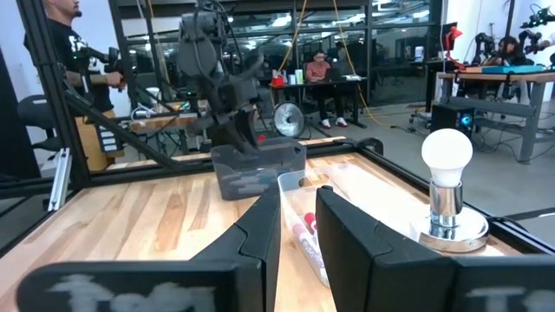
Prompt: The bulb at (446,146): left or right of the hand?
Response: right

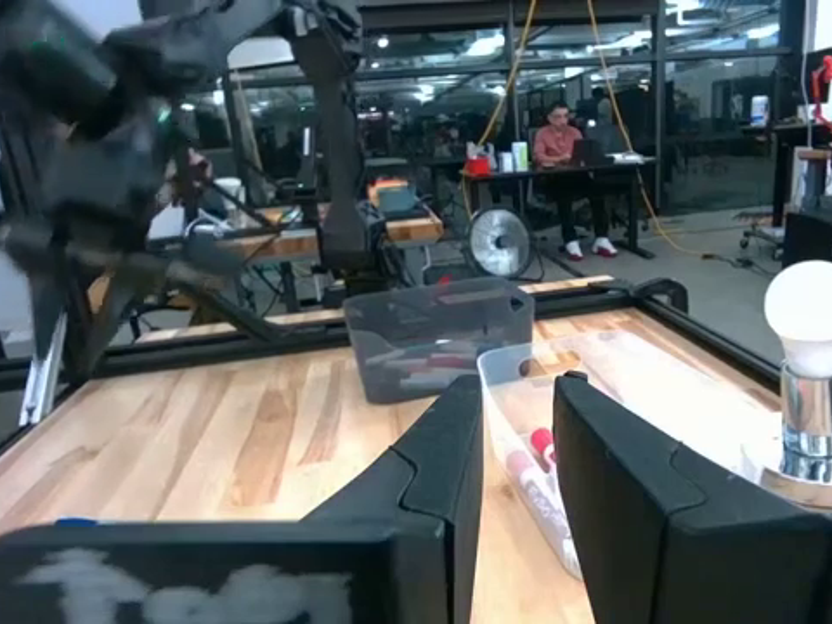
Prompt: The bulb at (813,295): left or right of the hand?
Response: right

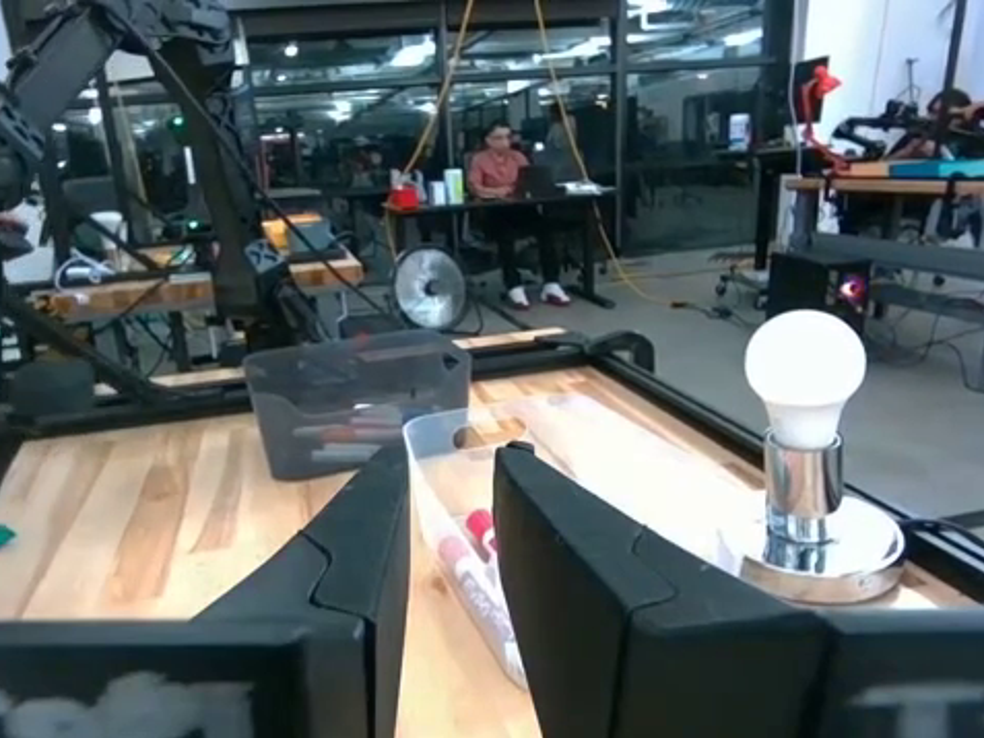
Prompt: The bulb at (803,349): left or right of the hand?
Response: right

